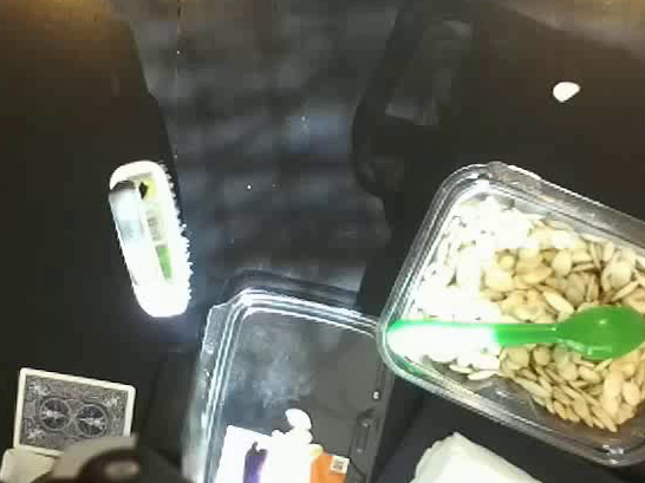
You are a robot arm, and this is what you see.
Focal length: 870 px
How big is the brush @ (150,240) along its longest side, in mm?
103 millimetres
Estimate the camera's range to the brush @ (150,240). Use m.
0.539 metres
